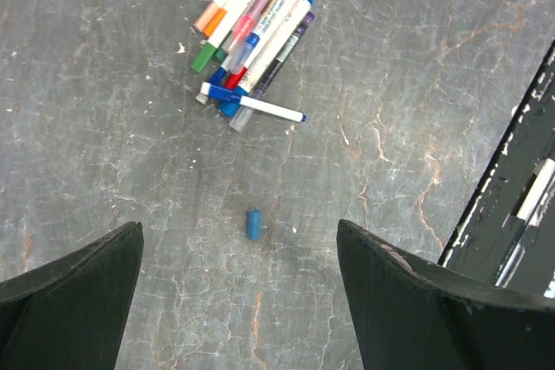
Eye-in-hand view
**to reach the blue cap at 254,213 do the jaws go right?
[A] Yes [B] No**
A

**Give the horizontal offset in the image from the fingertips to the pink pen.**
right by 0.7 cm

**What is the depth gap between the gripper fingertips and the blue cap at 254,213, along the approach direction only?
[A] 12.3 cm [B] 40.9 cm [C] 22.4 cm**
A

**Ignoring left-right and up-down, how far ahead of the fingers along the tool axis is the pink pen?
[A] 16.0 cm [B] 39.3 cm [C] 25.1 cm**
C

